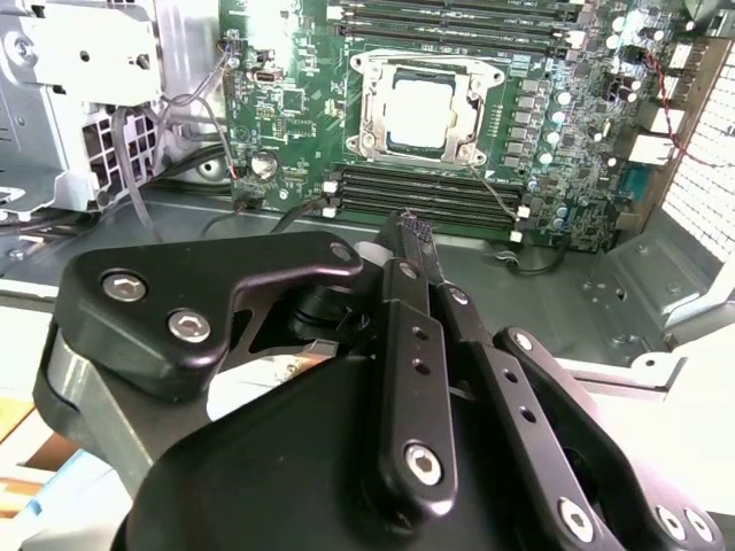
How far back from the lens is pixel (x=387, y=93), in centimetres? 31.0 centimetres
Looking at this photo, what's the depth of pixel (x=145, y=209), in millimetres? 286 millimetres
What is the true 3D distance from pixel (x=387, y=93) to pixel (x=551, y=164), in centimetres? 12.9 centimetres
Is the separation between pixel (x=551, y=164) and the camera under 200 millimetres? No
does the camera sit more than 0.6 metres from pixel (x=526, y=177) No
